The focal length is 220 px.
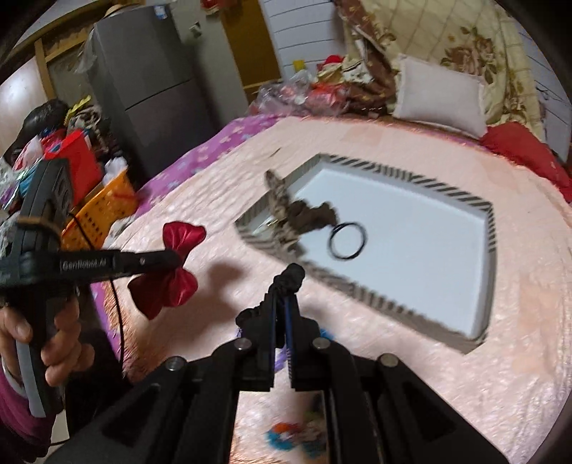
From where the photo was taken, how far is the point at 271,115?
788 mm

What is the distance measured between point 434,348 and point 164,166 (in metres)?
1.487

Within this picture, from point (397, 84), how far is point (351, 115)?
27.6cm

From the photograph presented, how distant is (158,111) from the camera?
3.242 ft

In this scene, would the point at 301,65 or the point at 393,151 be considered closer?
the point at 393,151

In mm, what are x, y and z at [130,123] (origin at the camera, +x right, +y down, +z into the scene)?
(-818, -676, 886)

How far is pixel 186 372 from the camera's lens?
0.207ft

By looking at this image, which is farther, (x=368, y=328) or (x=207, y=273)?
(x=207, y=273)

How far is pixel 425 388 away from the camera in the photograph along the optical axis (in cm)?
4.7

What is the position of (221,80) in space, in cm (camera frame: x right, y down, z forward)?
(-41.2, -123.6, 127.0)

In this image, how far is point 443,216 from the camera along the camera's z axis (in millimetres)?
253

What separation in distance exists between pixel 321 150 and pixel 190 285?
43.3 centimetres

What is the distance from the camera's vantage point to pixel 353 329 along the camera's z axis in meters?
0.196

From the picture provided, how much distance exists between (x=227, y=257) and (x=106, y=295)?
0.258 m

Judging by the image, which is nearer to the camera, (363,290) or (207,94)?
(363,290)

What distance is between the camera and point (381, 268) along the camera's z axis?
0.761 feet

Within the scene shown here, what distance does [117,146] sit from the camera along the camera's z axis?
100.5cm

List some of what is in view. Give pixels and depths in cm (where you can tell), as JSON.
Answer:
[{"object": "white pillow", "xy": [440, 96]}, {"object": "black scrunchie", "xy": [290, 277], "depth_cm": 12.6}, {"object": "brown scrunchie", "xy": [315, 214], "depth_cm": 28.9}, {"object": "thin black hair tie", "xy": [348, 241]}, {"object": "orange basket", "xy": [104, 210], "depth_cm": 44.1}, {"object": "leopard-print hair band", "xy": [277, 189]}]
